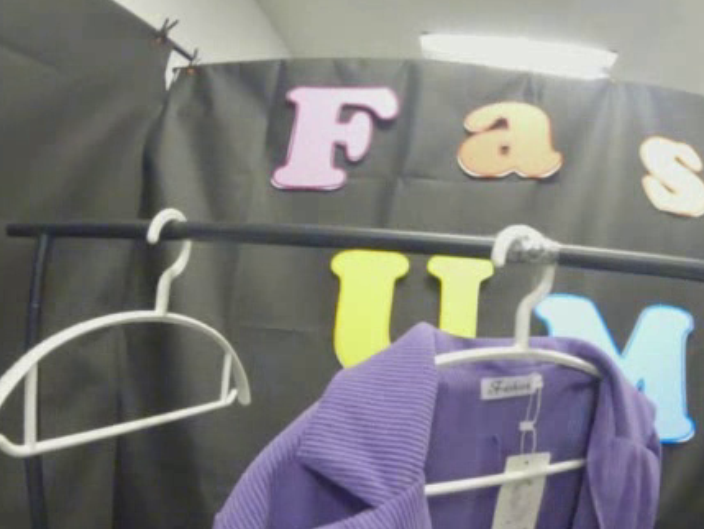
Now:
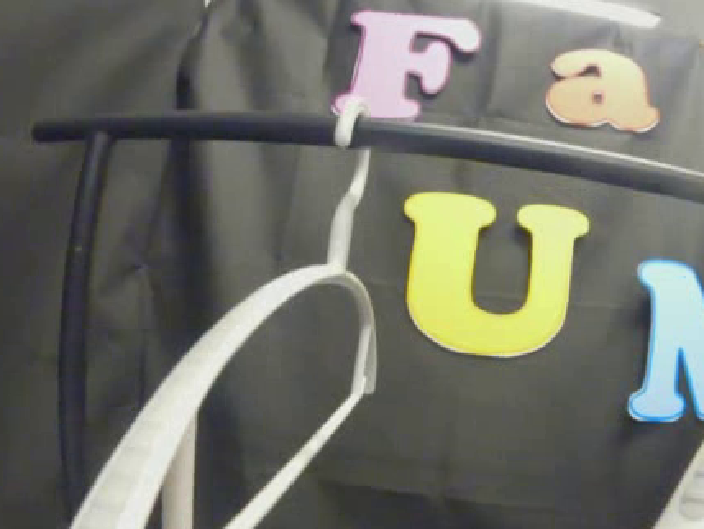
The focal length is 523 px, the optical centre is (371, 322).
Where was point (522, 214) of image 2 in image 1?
[432, 264]
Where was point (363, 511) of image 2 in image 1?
hidden
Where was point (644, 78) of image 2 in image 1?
[549, 124]
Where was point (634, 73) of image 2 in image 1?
[540, 121]
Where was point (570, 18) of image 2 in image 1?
[485, 74]
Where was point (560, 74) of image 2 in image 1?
[472, 130]
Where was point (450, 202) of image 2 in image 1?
[370, 258]
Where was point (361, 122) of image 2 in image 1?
[171, 226]
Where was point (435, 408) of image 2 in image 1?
hidden
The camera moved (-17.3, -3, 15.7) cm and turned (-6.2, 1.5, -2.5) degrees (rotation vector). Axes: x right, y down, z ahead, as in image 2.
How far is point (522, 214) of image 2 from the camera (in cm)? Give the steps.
In image 1: (432, 264)
Lens distortion: too large to triangulate
Estimated depth ≈ 91.7 cm
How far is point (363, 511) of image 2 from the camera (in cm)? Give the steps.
In image 1: hidden, so can't triangulate
Estimated depth ≈ 82.0 cm
